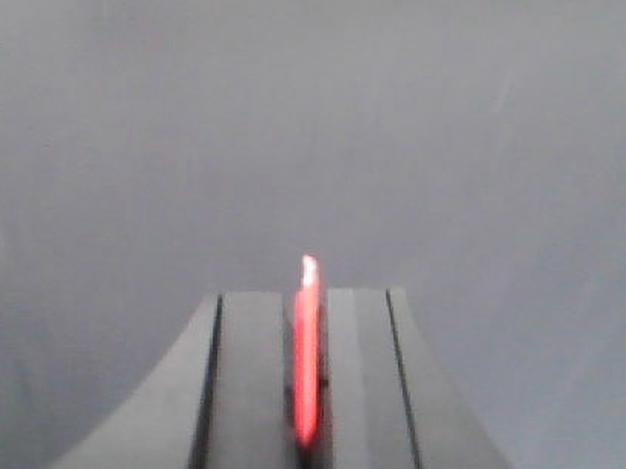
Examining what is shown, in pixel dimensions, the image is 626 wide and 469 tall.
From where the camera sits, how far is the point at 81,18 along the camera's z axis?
13.52 inches

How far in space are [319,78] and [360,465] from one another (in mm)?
274

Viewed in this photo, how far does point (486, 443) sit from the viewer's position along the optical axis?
0.084 m

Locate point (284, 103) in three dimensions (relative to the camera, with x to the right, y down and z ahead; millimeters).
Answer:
(-12, -58, 326)

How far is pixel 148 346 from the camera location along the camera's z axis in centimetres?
25.3

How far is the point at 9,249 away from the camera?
0.880 feet

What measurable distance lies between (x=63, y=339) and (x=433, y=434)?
19.2 cm

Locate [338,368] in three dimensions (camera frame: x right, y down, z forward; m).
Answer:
(0.003, 0.017, 0.096)

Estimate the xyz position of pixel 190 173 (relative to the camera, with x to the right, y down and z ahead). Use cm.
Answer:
(-4.9, -2.4, 29.7)

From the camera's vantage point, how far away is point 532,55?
0.366 m

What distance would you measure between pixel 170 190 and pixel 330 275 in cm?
7.1

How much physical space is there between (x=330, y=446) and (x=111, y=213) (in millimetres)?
215

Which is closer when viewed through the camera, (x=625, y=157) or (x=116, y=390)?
(x=116, y=390)

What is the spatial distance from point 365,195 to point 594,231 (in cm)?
9.2

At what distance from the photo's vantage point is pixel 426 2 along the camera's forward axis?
0.382 metres

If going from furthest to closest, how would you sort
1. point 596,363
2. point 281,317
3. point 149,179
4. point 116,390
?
point 149,179, point 596,363, point 116,390, point 281,317

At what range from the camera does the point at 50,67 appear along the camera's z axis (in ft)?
1.060

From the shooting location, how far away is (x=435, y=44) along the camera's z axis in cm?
36.2

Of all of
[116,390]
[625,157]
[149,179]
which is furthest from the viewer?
[625,157]

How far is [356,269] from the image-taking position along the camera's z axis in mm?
280

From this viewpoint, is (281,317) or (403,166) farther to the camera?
(403,166)

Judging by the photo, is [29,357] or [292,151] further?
[292,151]

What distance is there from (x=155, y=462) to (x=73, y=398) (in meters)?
0.176
